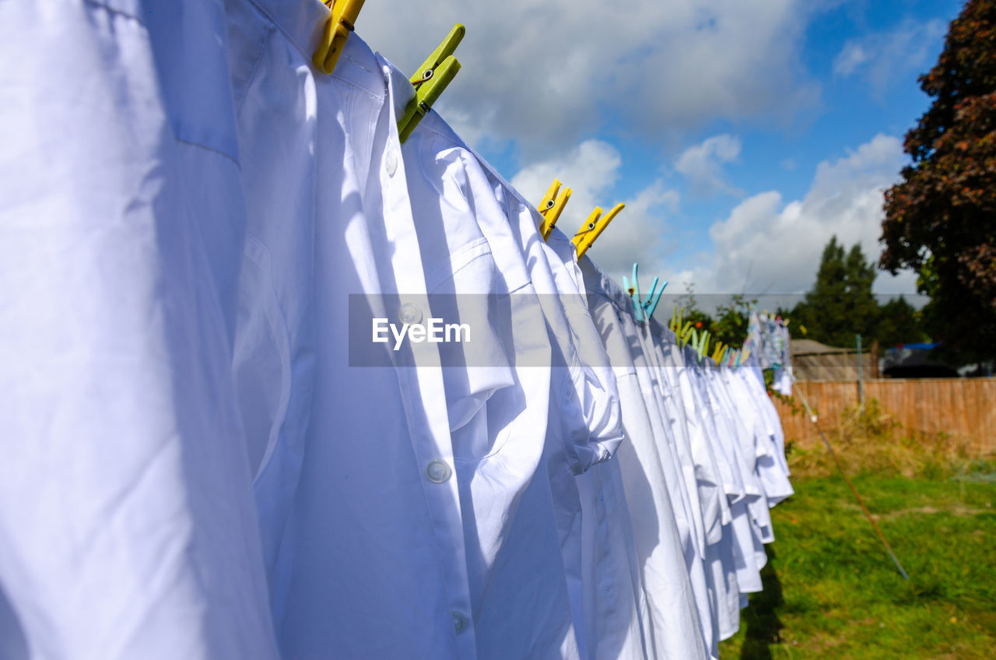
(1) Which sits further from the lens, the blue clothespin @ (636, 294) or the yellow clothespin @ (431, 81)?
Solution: The blue clothespin
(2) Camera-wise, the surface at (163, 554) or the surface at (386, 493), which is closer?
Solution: The surface at (163, 554)
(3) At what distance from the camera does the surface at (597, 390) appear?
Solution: 0.488 m
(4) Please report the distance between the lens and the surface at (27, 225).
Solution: 0.231 m
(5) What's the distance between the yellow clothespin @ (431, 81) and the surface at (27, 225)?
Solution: 0.237 m
